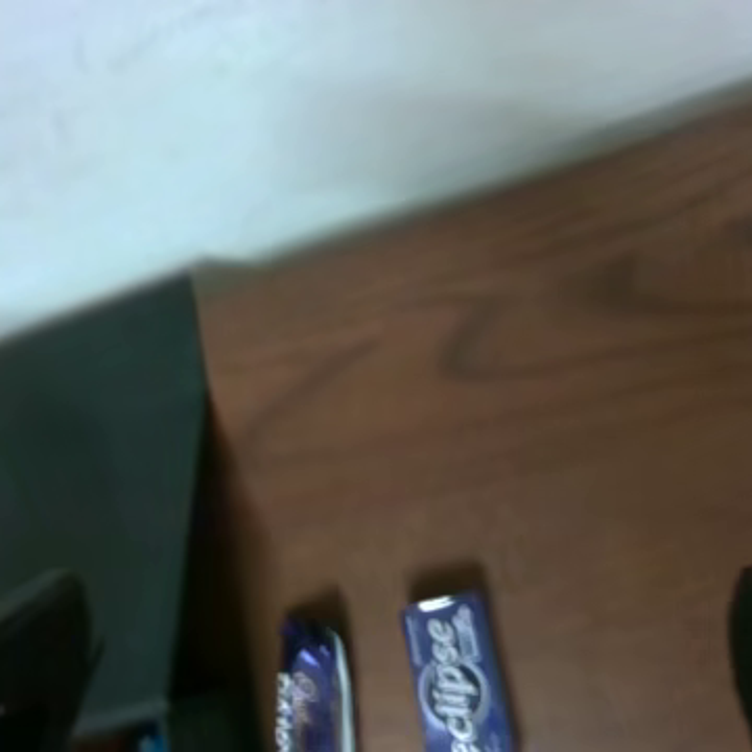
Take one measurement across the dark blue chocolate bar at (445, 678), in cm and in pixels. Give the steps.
Physical size ≈ 3.8 cm
Endpoints: (415, 684), (498, 669)
Size in pixels = √((498 − 415)² + (684 − 669)²) = 84 px
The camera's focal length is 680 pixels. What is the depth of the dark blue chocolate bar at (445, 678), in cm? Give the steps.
Distance = focal length × physical size ÷ size in pixels = 680 × 3.8 ÷ 84 = 30.8 cm
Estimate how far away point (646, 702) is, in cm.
30.5
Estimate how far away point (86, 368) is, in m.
0.428
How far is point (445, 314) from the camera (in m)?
0.382
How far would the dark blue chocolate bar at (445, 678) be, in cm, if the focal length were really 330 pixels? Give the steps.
Distance = focal length × physical size ÷ size in pixels = 330 × 3.8 ÷ 84 = 14.9 cm
